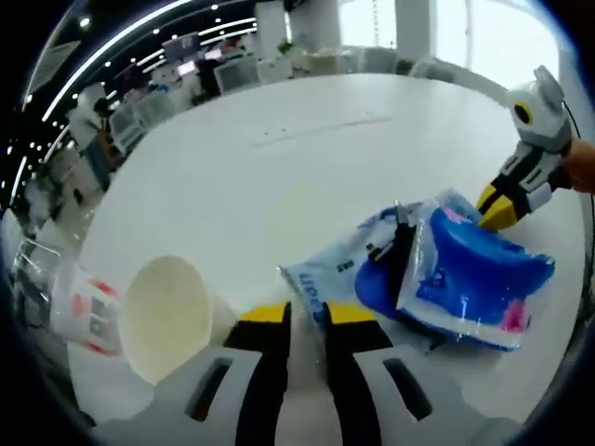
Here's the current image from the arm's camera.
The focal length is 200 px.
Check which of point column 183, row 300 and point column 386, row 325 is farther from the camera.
point column 386, row 325
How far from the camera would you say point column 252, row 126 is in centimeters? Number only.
38.0
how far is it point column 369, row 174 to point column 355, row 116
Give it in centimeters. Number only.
20.5
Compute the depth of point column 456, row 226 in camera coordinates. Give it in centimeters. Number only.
9.9
